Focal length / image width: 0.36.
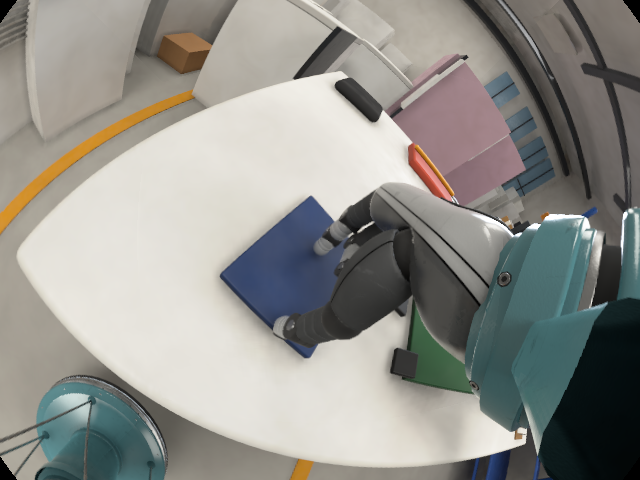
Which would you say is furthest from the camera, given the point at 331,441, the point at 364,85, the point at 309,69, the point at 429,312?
the point at 364,85

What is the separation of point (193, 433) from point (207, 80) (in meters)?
2.024

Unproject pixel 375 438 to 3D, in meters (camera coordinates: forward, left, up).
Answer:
(0.162, -0.053, -0.190)

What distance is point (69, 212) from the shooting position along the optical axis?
0.295ft

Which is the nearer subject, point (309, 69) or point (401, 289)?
point (401, 289)

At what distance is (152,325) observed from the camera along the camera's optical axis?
0.354 ft

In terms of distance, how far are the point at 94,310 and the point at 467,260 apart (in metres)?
0.179

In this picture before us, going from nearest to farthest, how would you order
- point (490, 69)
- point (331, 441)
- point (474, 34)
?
point (331, 441), point (474, 34), point (490, 69)

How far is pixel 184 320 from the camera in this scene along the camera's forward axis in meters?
0.123

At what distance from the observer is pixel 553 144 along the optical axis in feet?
10.726

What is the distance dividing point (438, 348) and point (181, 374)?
0.270m

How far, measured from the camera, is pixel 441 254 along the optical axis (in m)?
0.063

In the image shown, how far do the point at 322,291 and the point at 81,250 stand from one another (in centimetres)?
18.6

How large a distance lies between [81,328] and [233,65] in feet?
5.331

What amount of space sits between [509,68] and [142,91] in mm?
6107

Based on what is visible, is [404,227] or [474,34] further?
[474,34]

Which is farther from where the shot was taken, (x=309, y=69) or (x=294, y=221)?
(x=309, y=69)

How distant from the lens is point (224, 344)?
0.132m

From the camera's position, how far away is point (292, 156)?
0.258 metres

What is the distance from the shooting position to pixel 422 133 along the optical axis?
75.94 inches

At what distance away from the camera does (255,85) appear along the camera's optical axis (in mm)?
1202

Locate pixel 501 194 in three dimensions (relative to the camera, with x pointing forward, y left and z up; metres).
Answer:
(4.116, -4.140, 1.038)

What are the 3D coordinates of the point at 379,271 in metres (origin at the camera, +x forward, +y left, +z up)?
(0.083, -0.022, -0.012)
